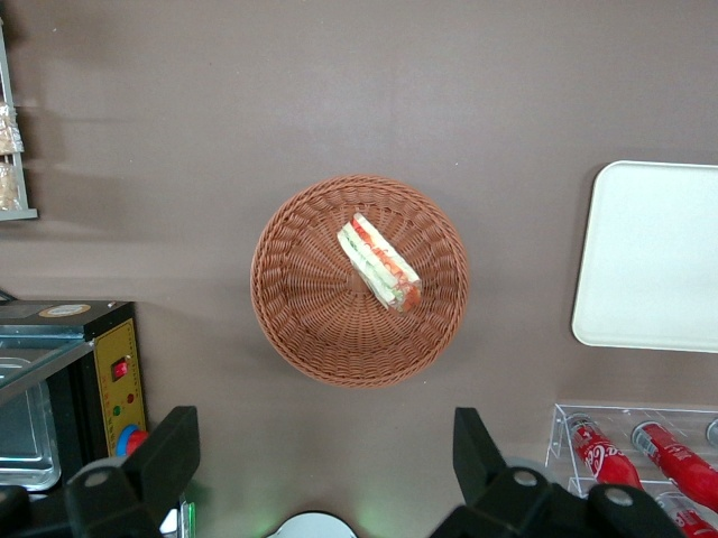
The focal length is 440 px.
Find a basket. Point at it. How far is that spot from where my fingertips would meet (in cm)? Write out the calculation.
Where the fingertips would meet: pixel (329, 414), depth: about 16.3 cm
Basket: pixel (295, 325), depth: about 63.4 cm
Ahead = object depth - fingertip depth = 63.4 - 16.3 = 47.1 cm
Right of the fingertips: about -8.5 cm
Down from the fingertips: about 2.2 cm
Straight-line distance = sqrt(ahead^2 + right^2 + down^2) = sqrt(47.1^2 + (-8.5)^2 + 2.2^2) = 47.9 cm
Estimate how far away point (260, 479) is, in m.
0.703
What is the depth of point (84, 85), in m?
0.589
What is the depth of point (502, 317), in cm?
63.9
